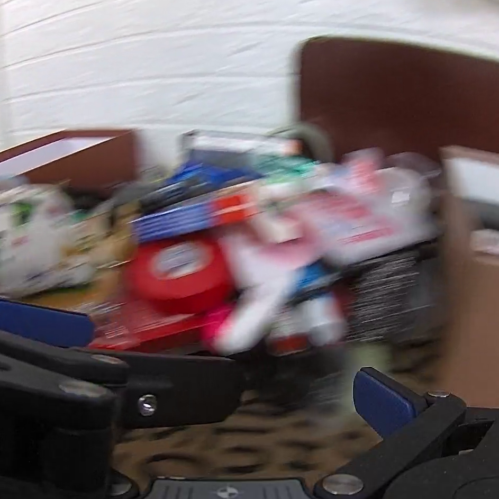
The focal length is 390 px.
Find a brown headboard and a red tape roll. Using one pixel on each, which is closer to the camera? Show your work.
Brown headboard: pixel (373, 93), depth ≈ 44.3 cm
Red tape roll: pixel (182, 274), depth ≈ 28.1 cm
Comparison: 28.1 < 44.3
Closer to the camera: red tape roll
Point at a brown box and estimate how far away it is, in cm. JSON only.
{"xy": [88, 160], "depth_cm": 54.2}
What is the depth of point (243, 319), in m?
0.256
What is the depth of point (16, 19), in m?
0.625
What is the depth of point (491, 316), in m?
0.201
